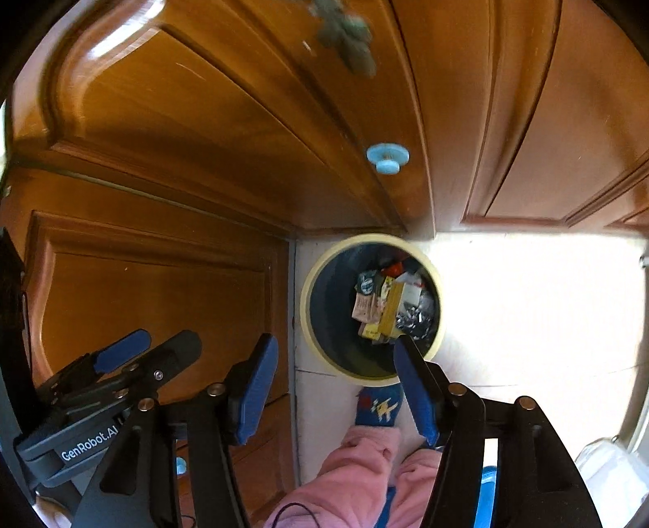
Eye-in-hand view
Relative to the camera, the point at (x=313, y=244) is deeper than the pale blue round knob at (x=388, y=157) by 47.0 cm.
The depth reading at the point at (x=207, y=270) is 42.4 cm.
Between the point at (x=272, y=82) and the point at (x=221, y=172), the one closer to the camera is the point at (x=272, y=82).
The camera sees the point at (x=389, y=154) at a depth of 19.5 cm.
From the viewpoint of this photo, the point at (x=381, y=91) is 12.8 cm away.
